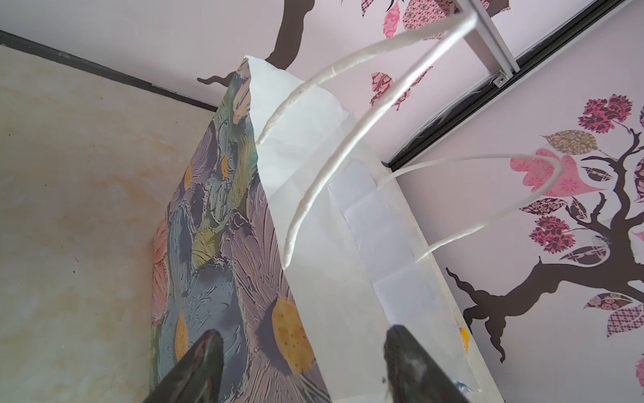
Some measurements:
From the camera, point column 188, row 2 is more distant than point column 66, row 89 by 5.5 cm.
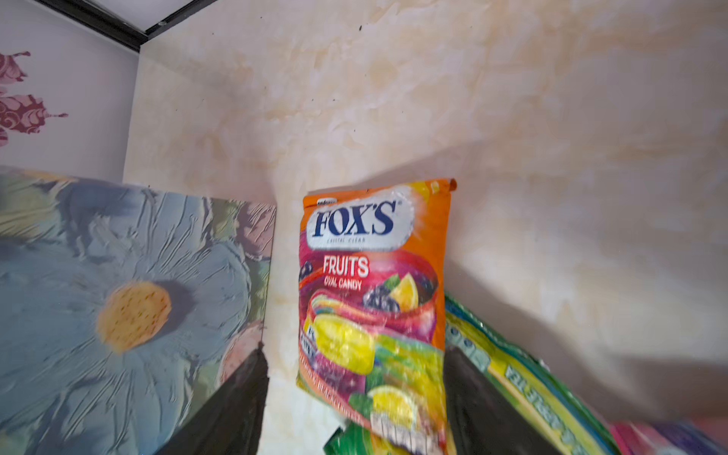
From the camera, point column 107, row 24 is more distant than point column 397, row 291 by 34.3 cm.
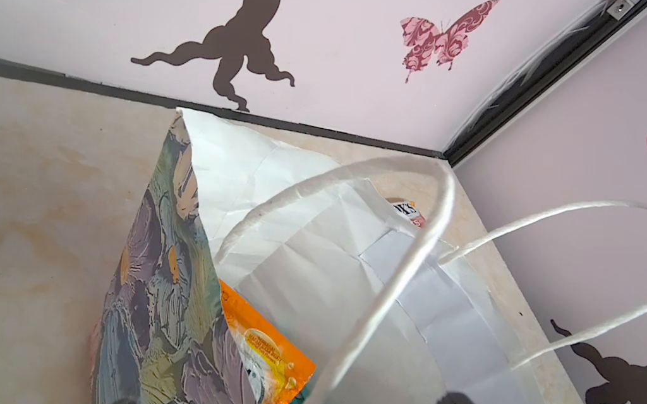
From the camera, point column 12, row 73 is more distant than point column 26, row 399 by 14.3 cm.
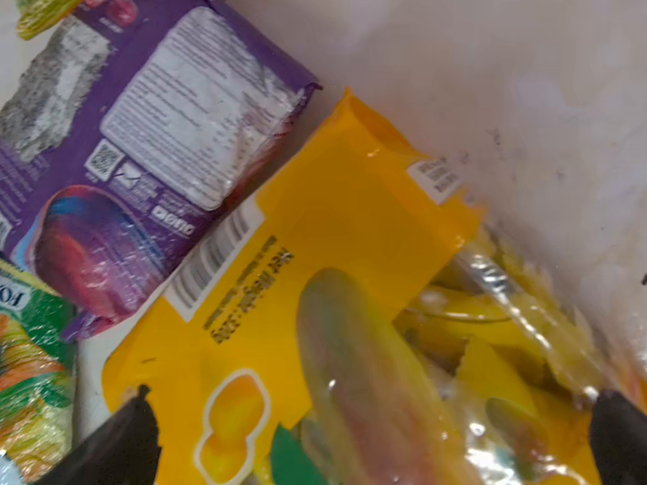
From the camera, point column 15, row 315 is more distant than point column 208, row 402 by 7.7 cm.
